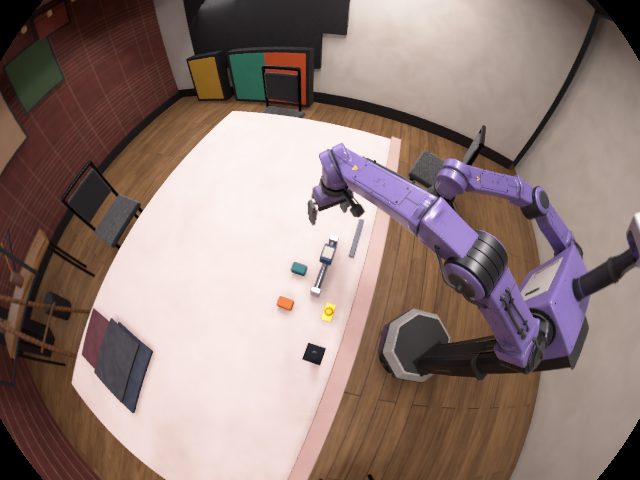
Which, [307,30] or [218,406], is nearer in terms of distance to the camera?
[218,406]

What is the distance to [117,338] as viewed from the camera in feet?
2.112

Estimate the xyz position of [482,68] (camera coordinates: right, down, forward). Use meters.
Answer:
(2.036, -2.149, 1.619)

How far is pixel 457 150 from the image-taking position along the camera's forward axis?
2628mm

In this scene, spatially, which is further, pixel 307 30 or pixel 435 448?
pixel 307 30

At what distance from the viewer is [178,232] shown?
3.135 feet

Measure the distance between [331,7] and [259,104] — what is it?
1.874 m

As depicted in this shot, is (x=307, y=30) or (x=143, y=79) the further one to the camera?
(x=143, y=79)

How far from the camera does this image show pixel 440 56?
1.769 meters

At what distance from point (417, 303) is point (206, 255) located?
153.5 cm

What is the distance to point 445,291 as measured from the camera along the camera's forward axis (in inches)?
64.99

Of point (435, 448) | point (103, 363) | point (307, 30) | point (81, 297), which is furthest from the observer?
point (307, 30)

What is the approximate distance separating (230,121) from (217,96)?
2.412 m

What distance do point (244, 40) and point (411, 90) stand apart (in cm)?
254.7

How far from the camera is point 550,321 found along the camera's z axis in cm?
27.7

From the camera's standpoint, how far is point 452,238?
284 mm

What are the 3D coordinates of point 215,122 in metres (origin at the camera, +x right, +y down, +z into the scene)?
(-1.568, -1.763, 2.732)

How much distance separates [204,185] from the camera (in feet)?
3.615

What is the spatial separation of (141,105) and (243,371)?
4.653 metres

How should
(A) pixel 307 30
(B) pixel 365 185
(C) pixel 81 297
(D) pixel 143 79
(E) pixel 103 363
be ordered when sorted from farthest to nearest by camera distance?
(D) pixel 143 79 → (A) pixel 307 30 → (C) pixel 81 297 → (E) pixel 103 363 → (B) pixel 365 185

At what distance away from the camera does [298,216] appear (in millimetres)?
1017

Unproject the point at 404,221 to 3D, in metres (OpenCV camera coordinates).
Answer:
(0.137, -0.030, 0.339)

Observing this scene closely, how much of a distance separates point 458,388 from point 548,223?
155.5cm
